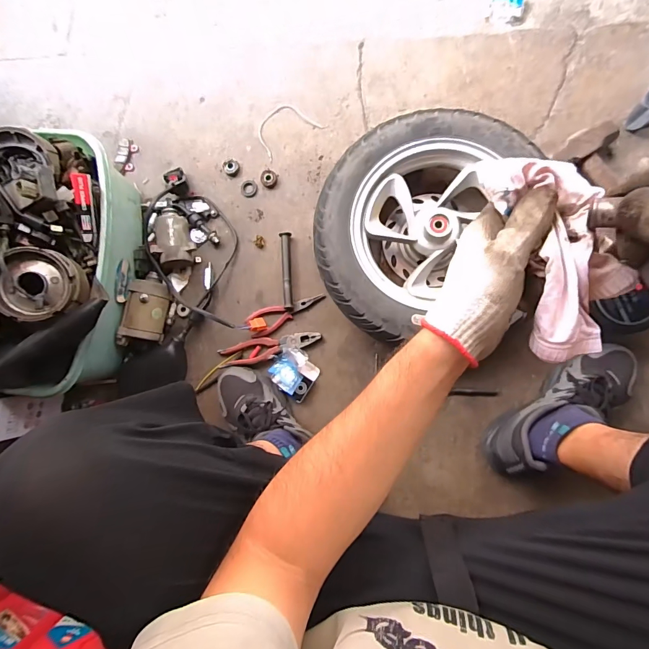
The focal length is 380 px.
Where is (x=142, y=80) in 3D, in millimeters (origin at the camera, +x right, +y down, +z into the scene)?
(-390, -522, 812)

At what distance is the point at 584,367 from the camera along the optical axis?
0.615 meters

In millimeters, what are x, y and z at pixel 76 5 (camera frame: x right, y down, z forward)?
(-562, -722, 859)

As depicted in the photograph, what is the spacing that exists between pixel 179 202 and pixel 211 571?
661 millimetres

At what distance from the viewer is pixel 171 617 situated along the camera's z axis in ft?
0.868

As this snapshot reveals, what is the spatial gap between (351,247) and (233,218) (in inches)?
10.95

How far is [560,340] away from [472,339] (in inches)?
2.50

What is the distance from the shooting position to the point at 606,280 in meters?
0.283

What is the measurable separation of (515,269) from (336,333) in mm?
462

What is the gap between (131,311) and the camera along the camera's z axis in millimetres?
678

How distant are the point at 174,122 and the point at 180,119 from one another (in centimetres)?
1.4

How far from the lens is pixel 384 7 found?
78.9cm

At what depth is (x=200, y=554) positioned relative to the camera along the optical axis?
30.1cm

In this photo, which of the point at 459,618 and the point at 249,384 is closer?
the point at 459,618

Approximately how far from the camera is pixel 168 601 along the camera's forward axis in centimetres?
28.6

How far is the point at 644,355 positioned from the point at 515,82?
549mm

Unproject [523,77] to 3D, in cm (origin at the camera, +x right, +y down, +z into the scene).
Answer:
(37.6, -46.8, 71.7)

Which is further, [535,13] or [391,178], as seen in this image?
[535,13]

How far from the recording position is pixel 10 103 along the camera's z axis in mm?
808

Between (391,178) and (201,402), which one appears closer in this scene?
(391,178)

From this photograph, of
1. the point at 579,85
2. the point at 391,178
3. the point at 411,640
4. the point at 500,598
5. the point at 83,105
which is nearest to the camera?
the point at 411,640

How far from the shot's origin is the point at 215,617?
0.246 meters

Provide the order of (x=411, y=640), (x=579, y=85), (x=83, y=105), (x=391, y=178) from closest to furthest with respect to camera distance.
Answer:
(x=411, y=640) → (x=391, y=178) → (x=579, y=85) → (x=83, y=105)
